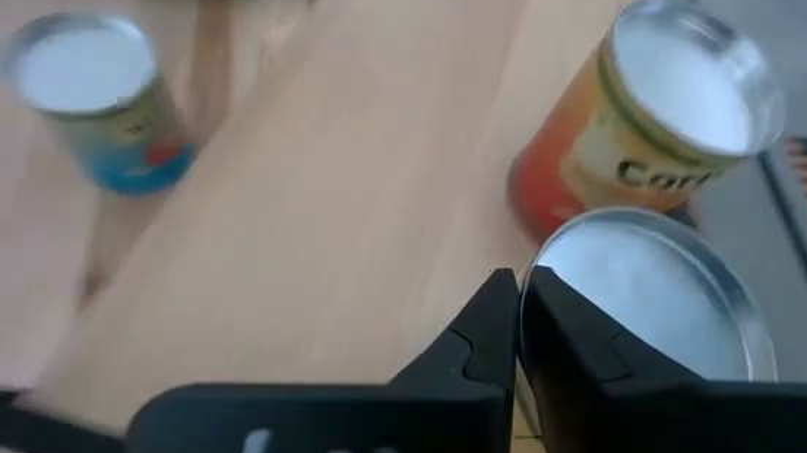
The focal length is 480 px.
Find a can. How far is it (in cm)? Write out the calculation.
Position in the image: (82, 67)
Opposite edges: (60, 137), (156, 55)
Apparent size = sqrt((156 - 60)^2 + (137 - 55)^2) = 126 px
True size: about 6.8 cm
Distance = focal length * true size / apparent size = 480 * 6.8 / 126 = 25.9 cm
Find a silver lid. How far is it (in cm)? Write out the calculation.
Position in the image: (635, 260)
Opposite edges: (575, 220), (774, 362)
Apparent size = sqrt((774 - 575)^2 + (362 - 220)^2) = 244 px
True size: about 5.9 cm
Distance = focal length * true size / apparent size = 480 * 5.9 / 244 = 11.6 cm
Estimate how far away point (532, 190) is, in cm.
21.8
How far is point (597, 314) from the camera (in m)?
0.08
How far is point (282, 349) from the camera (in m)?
0.18
